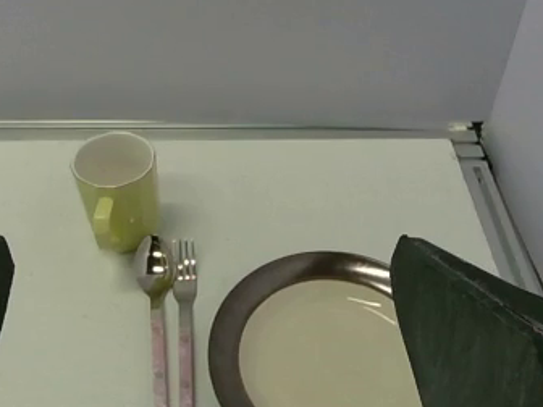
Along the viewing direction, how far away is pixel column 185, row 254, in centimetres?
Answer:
Approximately 66.7 cm
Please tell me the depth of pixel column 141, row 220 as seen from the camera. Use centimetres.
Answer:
Approximately 63.9 cm
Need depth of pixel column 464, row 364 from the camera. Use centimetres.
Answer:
Approximately 11.2 cm
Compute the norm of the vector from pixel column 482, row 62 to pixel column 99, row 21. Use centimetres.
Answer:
Approximately 46.2 cm
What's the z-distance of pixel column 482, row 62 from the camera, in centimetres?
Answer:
Approximately 78.8 cm
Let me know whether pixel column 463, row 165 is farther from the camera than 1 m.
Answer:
No
